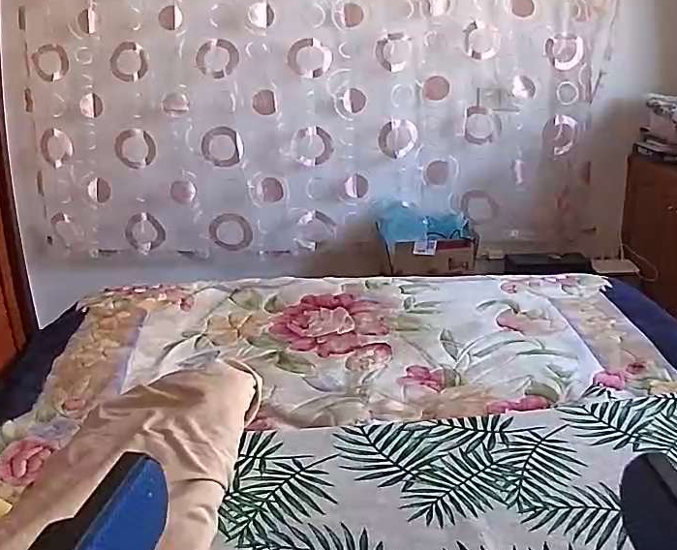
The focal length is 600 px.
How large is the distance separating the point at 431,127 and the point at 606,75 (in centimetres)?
72.5

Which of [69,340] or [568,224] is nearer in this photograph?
[69,340]

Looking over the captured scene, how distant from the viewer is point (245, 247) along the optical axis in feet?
7.157

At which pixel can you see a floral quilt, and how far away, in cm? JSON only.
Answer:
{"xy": [387, 348], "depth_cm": 122.8}

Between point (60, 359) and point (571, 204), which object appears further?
point (571, 204)

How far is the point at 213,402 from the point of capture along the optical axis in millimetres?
469

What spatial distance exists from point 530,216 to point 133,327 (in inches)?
60.70

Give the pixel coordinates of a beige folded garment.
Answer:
[174, 473]

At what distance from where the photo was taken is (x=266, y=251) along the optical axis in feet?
7.190

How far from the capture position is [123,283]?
2187mm

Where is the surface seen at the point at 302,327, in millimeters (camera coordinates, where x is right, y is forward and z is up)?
(-80, 1321, -116)

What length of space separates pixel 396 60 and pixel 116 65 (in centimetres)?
98.5

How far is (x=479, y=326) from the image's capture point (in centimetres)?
130.5

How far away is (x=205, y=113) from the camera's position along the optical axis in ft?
6.597

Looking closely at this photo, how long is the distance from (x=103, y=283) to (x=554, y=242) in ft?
5.755

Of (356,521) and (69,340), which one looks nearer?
(356,521)

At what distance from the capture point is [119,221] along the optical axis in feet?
6.935

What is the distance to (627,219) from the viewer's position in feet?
7.240

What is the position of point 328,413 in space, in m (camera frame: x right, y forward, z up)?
(-0.018, 0.993, -0.234)
